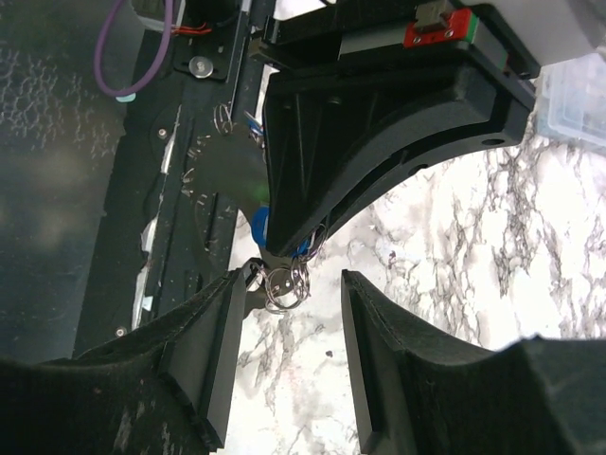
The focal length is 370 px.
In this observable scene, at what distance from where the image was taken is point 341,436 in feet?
1.48

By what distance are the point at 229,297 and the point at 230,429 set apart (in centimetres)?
37.6

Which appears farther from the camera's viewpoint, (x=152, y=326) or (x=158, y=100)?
(x=158, y=100)

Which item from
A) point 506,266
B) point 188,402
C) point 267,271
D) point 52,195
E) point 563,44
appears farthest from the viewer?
point 506,266

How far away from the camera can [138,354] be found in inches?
2.72

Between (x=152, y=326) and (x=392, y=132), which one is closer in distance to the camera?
(x=152, y=326)

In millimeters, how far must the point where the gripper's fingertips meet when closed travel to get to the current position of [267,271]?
55

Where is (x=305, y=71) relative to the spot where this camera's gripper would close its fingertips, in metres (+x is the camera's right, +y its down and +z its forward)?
(0.006, -0.085, 0.003)

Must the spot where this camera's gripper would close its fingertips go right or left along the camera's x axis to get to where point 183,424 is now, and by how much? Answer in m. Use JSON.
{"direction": "left", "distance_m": 0.020}

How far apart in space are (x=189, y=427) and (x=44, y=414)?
0.150ft

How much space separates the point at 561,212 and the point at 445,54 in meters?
0.57

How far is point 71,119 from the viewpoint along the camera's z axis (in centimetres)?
44.1

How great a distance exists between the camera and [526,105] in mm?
131

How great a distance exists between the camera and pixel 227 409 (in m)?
0.12

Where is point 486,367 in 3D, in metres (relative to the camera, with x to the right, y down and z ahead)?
(0.018, 0.014, 0.037)

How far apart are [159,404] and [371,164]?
0.365 feet

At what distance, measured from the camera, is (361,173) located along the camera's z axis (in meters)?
0.15

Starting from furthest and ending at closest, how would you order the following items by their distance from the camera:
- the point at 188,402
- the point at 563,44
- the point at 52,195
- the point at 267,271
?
the point at 52,195
the point at 267,271
the point at 563,44
the point at 188,402

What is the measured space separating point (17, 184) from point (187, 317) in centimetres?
45.0

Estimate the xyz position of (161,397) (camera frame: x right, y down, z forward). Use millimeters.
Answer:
(-26, 31, 67)

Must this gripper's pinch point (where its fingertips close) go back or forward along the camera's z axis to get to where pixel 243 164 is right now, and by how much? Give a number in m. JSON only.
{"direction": "forward", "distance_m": 0.094}

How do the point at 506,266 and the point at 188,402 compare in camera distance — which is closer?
the point at 188,402

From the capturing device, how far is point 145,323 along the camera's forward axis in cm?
42.7

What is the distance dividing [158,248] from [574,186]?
0.61m

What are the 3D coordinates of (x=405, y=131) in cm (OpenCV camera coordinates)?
(3.4, -3.4, 12.6)

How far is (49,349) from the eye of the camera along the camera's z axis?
405 mm

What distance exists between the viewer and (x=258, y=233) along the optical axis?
0.21 meters
